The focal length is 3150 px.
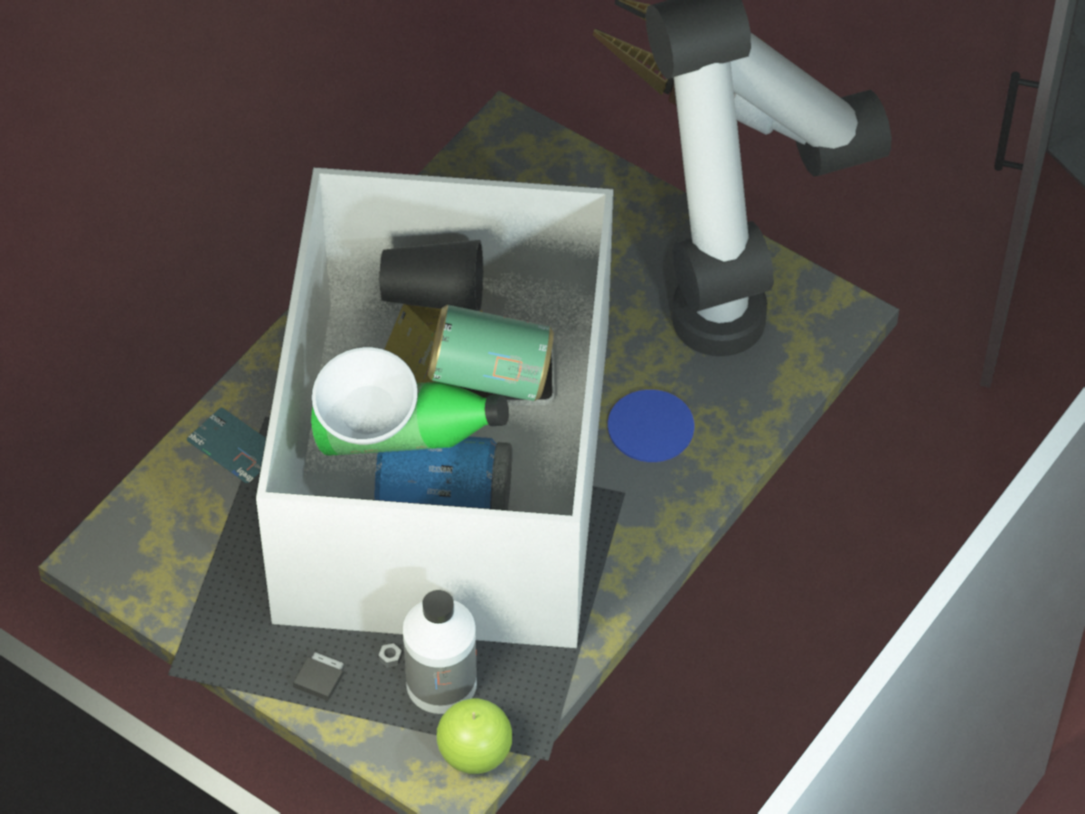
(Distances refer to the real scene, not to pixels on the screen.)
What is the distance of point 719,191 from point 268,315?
1.202 meters

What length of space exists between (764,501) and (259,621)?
1.114m

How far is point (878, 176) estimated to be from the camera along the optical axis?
172.04 inches

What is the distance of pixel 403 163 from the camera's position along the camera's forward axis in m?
4.381

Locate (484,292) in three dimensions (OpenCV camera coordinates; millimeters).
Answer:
(-61, -119, 3277)

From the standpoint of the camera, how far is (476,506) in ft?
10.190

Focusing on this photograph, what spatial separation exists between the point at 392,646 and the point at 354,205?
0.453 metres

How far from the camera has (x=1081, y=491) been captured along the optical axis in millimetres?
3146

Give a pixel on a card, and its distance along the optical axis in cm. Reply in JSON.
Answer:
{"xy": [231, 444], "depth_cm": 321.9}

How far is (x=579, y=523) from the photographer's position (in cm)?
290.1

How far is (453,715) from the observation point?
2964mm

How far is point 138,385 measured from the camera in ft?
13.633

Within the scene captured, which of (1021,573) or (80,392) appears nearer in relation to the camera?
(1021,573)

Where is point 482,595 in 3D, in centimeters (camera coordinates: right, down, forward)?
(-5.8, 18.1, 301.7)

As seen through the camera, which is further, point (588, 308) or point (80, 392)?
point (80, 392)

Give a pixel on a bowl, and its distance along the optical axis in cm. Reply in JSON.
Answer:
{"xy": [364, 395], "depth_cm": 305.5}

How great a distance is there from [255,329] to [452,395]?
3.970 ft

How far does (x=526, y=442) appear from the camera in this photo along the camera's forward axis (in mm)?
3219

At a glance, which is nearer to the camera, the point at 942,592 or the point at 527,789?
the point at 942,592
